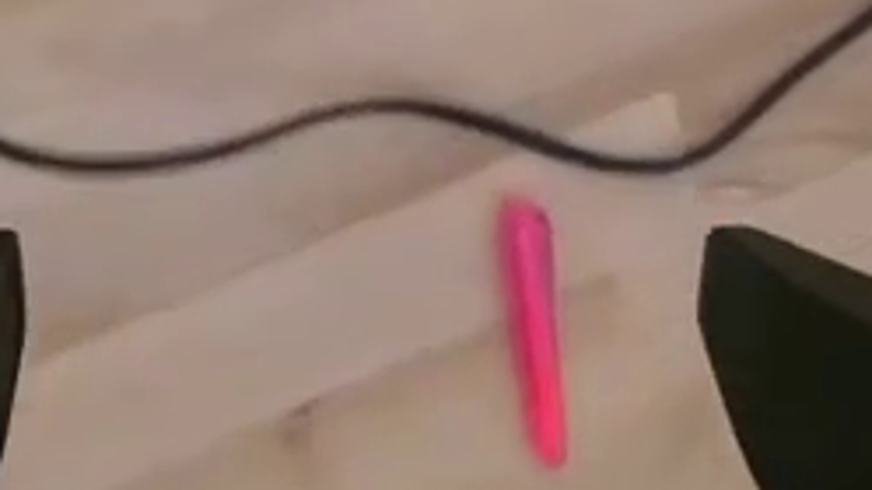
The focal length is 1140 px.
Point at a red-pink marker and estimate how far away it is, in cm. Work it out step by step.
Location: (530, 250)
Edges: (523, 199), (549, 468)
Size in the image = sqrt((549 - 523)^2 + (468 - 199)^2) = 270 px
Physical size: about 8.6 cm
Distance from the camera = focal length * physical size / size in the image = 1140 * 8.6 / 270 = 36.3 cm
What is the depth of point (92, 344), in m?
0.328
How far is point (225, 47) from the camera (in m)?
0.318
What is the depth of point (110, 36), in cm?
31.3
